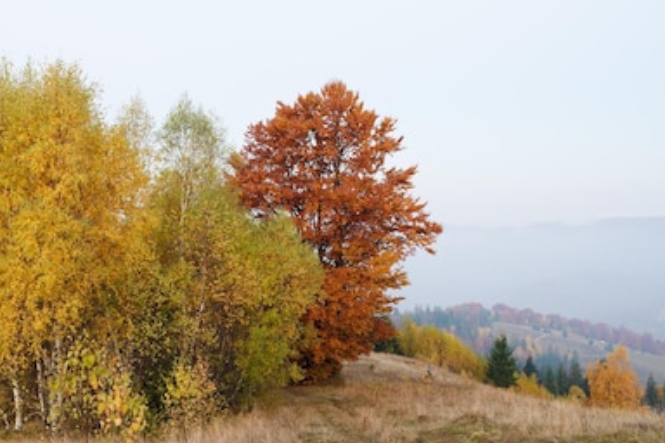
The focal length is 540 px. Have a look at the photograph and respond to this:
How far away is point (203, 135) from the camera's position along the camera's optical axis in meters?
21.9

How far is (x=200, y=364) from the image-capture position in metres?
14.7

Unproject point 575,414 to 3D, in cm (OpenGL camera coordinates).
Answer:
(678, -550, -1662)

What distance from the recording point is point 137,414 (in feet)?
18.6

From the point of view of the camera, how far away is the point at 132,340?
16.2 meters

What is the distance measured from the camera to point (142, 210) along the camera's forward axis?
56.9 feet

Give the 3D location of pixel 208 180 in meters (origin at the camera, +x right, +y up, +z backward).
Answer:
(-5.19, 1.69, -21.75)

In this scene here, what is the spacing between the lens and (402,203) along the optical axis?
85.3ft

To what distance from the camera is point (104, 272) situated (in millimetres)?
16079

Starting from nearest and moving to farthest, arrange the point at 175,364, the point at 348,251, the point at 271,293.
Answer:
the point at 175,364 → the point at 271,293 → the point at 348,251

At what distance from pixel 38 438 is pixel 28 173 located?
329 inches

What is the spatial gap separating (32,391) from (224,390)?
7.26 meters

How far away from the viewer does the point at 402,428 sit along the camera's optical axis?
57.1 feet

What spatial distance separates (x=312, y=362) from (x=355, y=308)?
151 inches

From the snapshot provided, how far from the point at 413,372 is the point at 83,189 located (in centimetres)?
2776

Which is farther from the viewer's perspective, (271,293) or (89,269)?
(271,293)

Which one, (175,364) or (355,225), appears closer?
(175,364)

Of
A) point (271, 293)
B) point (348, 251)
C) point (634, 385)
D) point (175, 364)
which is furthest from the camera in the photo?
point (634, 385)

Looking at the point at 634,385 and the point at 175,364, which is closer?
the point at 175,364

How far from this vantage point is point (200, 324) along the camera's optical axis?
17.2 metres

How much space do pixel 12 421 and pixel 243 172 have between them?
49.3 ft

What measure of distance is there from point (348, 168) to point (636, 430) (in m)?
16.2

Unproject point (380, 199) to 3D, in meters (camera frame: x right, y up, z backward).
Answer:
(2.10, 1.02, -25.74)
